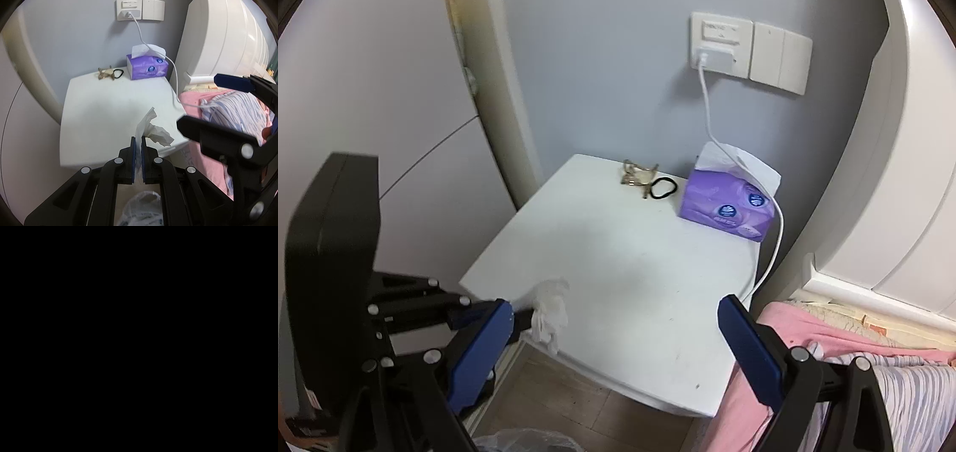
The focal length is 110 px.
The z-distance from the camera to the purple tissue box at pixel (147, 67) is 33.4 cm.
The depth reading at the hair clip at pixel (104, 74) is 35.6 cm.
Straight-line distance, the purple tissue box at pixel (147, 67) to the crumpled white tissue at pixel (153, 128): 27.1 cm.
